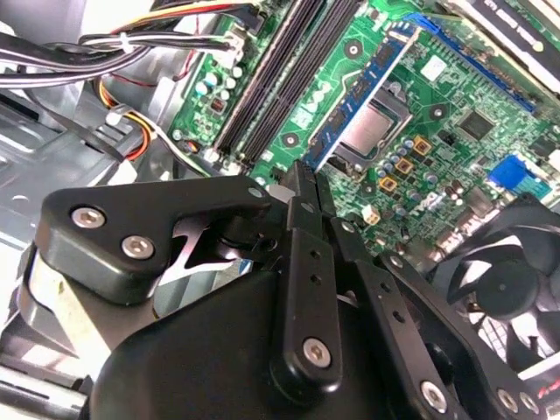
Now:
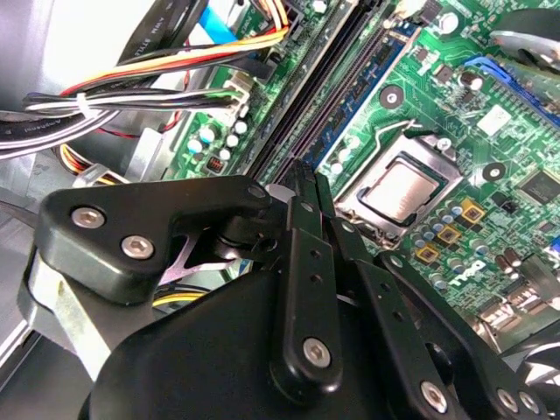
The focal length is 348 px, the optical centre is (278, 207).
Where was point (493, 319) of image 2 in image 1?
[447, 245]
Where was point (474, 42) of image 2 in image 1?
[413, 5]
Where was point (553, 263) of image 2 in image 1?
[492, 194]
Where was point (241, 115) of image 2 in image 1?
[238, 60]
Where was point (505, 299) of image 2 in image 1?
[456, 228]
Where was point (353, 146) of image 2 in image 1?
[325, 91]
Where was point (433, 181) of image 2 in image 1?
[389, 119]
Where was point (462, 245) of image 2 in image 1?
[417, 178]
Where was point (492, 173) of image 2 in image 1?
[435, 113]
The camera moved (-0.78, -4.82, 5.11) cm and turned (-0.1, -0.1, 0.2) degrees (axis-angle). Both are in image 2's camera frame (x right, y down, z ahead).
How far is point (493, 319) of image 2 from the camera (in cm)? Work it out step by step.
In image 1: (447, 245)
Lens distortion: small
Corrected for the turn = (447, 245) rotated by (0.1, 0.1, -0.2) degrees = (448, 244)
Disparity in y = 244 - 319 = -75 px
Pixels from centre = 244 - 207 = 37 px
Depth = (focal length · move down - pixels from centre · move ahead) / disparity = (348 · (-4.82) - 37 · 5.11) / (-75) = (-1677.36 - 189.07) / (-75) = -1866.43 / (-75) = 24.9 cm
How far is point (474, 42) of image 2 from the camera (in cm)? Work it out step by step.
In image 1: (413, 5)
Lens distortion: small
Corrected for the turn = (413, 5) rotated by (0.1, 0.1, -0.2) degrees = (413, 4)
Disparity in x = 413 - 474 = -61 px
Pixels from centre = 413 - 278 = 135 px
Depth = (focal length · move right - pixels from centre · move ahead) / disparity = (348 · (-0.78) - 135 · 5.11) / (-61) = (-271.44 - 689.85) / (-61) = -961.29 / (-61) = 15.8 cm
